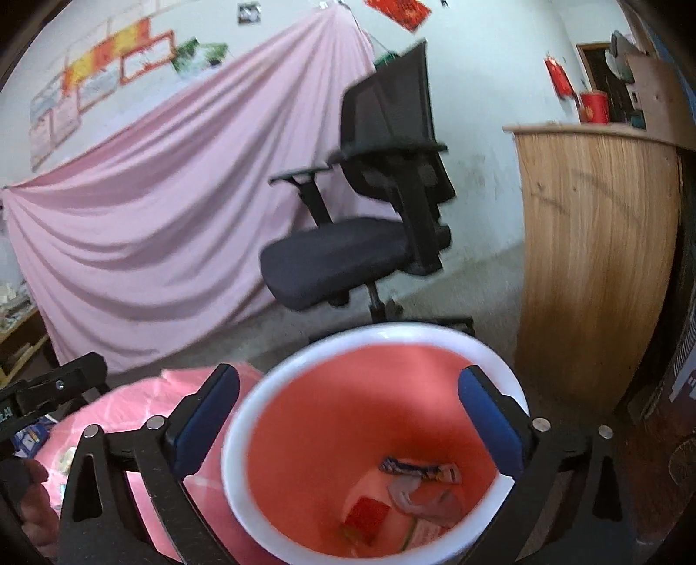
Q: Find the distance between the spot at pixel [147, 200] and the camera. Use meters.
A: The depth is 0.785 m.
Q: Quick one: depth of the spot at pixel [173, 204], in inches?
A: Its depth is about 32.0 in.
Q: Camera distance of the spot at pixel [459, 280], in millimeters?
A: It's 1321 mm away.
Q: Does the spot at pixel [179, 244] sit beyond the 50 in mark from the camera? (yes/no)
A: No.
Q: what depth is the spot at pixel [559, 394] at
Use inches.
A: Depth: 21.4 in.
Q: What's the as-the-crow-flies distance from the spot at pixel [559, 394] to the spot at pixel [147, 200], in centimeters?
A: The distance is about 155.2 cm.
